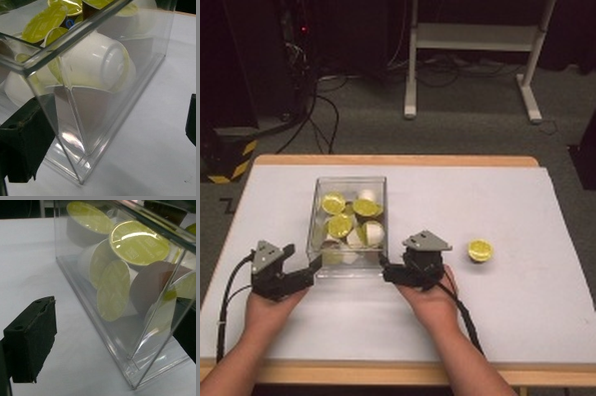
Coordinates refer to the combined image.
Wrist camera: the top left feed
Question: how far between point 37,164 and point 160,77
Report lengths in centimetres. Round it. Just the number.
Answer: 18

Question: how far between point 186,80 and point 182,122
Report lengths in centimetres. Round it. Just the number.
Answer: 6

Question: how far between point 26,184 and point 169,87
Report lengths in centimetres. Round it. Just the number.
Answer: 17

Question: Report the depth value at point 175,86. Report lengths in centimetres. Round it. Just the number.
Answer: 20

